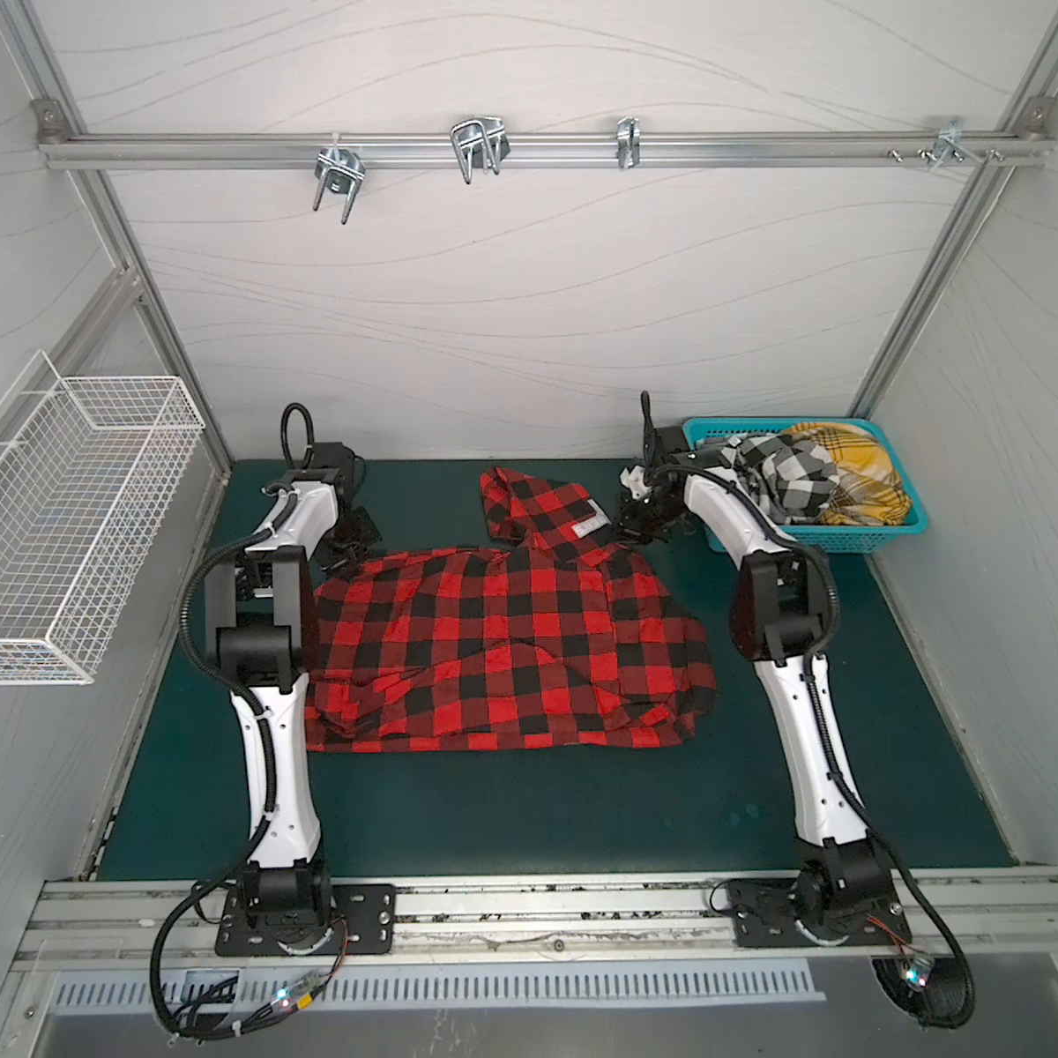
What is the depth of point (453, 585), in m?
1.061
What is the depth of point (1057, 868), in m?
0.794
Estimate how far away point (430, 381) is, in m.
1.138
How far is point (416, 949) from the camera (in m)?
0.740
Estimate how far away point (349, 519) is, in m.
0.911
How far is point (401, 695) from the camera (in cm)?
91.0
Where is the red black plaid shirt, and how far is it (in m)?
(547, 629), 1.003 m
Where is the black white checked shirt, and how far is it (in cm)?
(801, 472), 107.0 cm
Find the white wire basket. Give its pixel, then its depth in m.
(20, 560), 0.698 m
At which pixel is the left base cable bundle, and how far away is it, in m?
(215, 1012), 0.701 m
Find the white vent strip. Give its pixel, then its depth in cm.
(70, 997), 70.5 cm
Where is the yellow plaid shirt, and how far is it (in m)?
(870, 491), 1.051 m
